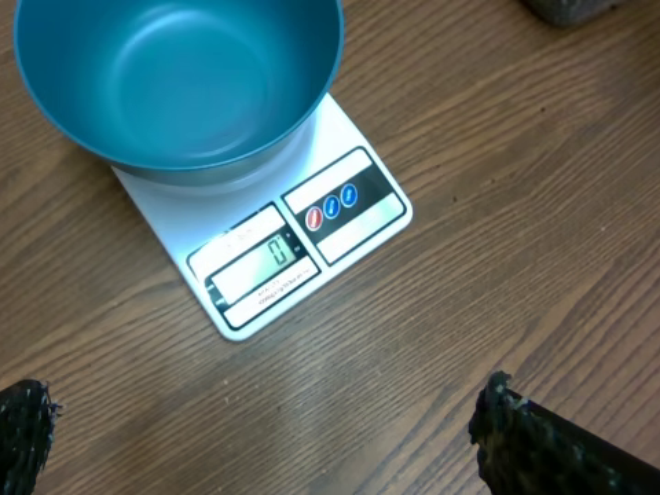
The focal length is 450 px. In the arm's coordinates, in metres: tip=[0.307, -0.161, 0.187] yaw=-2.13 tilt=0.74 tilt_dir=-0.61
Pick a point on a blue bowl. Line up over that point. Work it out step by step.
Blue bowl: at (176, 83)
Going straight down, the gripper lands at: (253, 386)
Gap right in the image ≈ -0.053 m
Gap up in the image ≈ 0.186 m
Image right, in the arm's axes = (cos(yaw), sin(yaw)) = (cos(-2.13), sin(-2.13)) = (-0.531, -0.848)
Image up, in the arm's axes = (-sin(yaw), cos(yaw)) = (0.848, -0.531)
Move = gap right × image right + gap up × image up = -0.053 × (-0.531, -0.848) + 0.186 × (0.848, -0.531) = (0.186, -0.054) m
Goal = tip + move = (0.307, -0.161) + (0.186, -0.054) = (0.493, -0.215) m
Distance to move = √(0.186² + (-0.054)²) = 0.194 m
Already lined up (within 0.02 m)? 0.194 ≥ 0.02, so no
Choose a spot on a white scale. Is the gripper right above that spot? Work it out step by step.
White scale: at (261, 234)
Going straight down, the gripper lands at: (253, 386)
Gap right in the image ≈ 0.003 m
Gap up in the image ≈ 0.093 m
Image right, in the arm's axes = (cos(yaw), sin(yaw)) = (cos(-2.13), sin(-2.13)) = (-0.531, -0.848)
Image up, in the arm's axes = (-sin(yaw), cos(yaw)) = (0.848, -0.531)
Move = gap right × image right + gap up × image up = 0.003 × (-0.531, -0.848) + 0.093 × (0.848, -0.531) = (0.077, -0.052) m
Goal = tip + move = (0.307, -0.161) + (0.077, -0.052) = (0.384, -0.213) m
Distance to move = √(0.077² + (-0.052)²) = 0.093 m
Lined up (within 0.02 m)? 0.093 ≥ 0.02, so no
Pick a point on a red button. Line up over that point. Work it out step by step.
Red button: at (314, 215)
Going straight down, the gripper lands at: (253, 386)
Gap right in the image ≈ 0.037 m
Gap up in the image ≈ 0.107 m
Image right, in the arm's axes = (cos(yaw), sin(yaw)) = (cos(-2.13), sin(-2.13)) = (-0.531, -0.848)
Image up, in the arm's axes = (-sin(yaw), cos(yaw)) = (0.848, -0.531)
Move = gap right × image right + gap up × image up = 0.037 × (-0.531, -0.848) + 0.107 × (0.848, -0.531) = (0.071, -0.088) m
Goal = tip + move = (0.307, -0.161) + (0.071, -0.088) = (0.378, -0.249) m
Distance to move = √(0.071² + (-0.088)²) = 0.113 m
Already lined up (within 0.02 m)? 0.113 ≥ 0.02, so no
